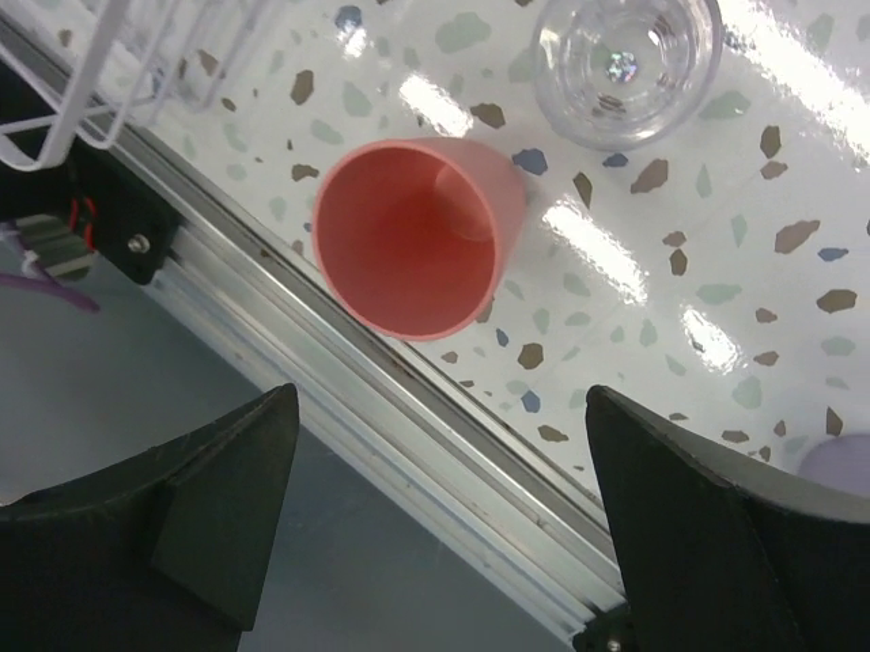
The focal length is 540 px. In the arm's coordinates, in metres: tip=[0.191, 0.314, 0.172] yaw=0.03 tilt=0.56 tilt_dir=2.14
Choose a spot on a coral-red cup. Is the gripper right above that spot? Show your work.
Coral-red cup: at (418, 218)
Where the gripper would land: (537, 254)
Error right in the image ≈ -0.059 m
Error up in the image ≈ 0.022 m
Image right, in the arm's axes = (cos(yaw), sin(yaw)) = (cos(0.03), sin(0.03)) = (1.000, 0.030)
Image up, in the arm's axes = (-sin(yaw), cos(yaw)) = (-0.030, 1.000)
Move = error right × image right + error up × image up = -0.059 × (1.000, 0.030) + 0.022 × (-0.030, 1.000) = (-0.060, 0.020) m
Goal = tip + move = (0.191, 0.314) + (-0.060, 0.020) = (0.131, 0.334) m
Length of the move = √((-0.060)² + 0.020²) = 0.063 m
Lined up (within 0.02 m)? 0.063 ≥ 0.02, so no
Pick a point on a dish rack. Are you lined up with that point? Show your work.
Dish rack: at (103, 46)
Where the gripper would land: (537, 254)
Error right in the image ≈ -0.157 m
Error up in the image ≈ 0.097 m
Image right, in the arm's axes = (cos(yaw), sin(yaw)) = (cos(0.03), sin(0.03)) = (1.000, 0.030)
Image up, in the arm's axes = (-sin(yaw), cos(yaw)) = (-0.030, 1.000)
Move = error right × image right + error up × image up = -0.157 × (1.000, 0.030) + 0.097 × (-0.030, 1.000) = (-0.160, 0.092) m
Goal = tip + move = (0.191, 0.314) + (-0.160, 0.092) = (0.031, 0.406) m
Length of the move = √((-0.160)² + 0.092²) = 0.185 m
Lined up (within 0.02 m)? 0.185 ≥ 0.02, so no
